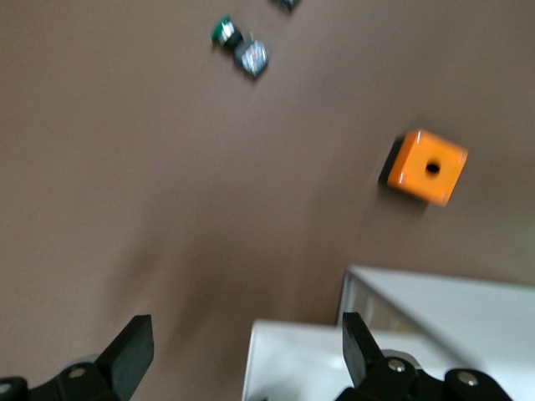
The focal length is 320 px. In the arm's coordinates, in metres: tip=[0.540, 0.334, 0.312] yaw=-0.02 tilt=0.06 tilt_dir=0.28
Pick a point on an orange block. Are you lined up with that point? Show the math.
Orange block: pixel (426, 165)
Where the gripper would land: (248, 221)
Gap right in the image ≈ 0.241 m
Gap up in the image ≈ 0.078 m
Image right, in the arm's axes = (cos(yaw), sin(yaw)) = (cos(-0.02), sin(-0.02)) = (1.000, -0.020)
Image up, in the arm's axes = (-sin(yaw), cos(yaw)) = (0.020, 1.000)
Move = gap right · image right + gap up · image up = 0.241 · (1.000, -0.020) + 0.078 · (0.020, 1.000) = (0.243, 0.073) m
Goal = tip + move = (0.540, 0.334) + (0.243, 0.073) = (0.783, 0.407) m
Length of the move = √(0.243² + 0.073²) = 0.254 m
Lined up (within 0.02 m)? 0.254 ≥ 0.02, so no
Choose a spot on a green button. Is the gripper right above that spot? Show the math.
Green button: pixel (225, 32)
Where the gripper would land: (248, 221)
Gap right in the image ≈ -0.025 m
Gap up in the image ≈ 0.254 m
Image right, in the arm's axes = (cos(yaw), sin(yaw)) = (cos(-0.02), sin(-0.02)) = (1.000, -0.020)
Image up, in the arm's axes = (-sin(yaw), cos(yaw)) = (0.020, 1.000)
Move = gap right · image right + gap up · image up = -0.025 · (1.000, -0.020) + 0.254 · (0.020, 1.000) = (-0.020, 0.255) m
Goal = tip + move = (0.540, 0.334) + (-0.020, 0.255) = (0.520, 0.589) m
Length of the move = √((-0.020)² + 0.255²) = 0.256 m
Lined up (within 0.02 m)? 0.256 ≥ 0.02, so no
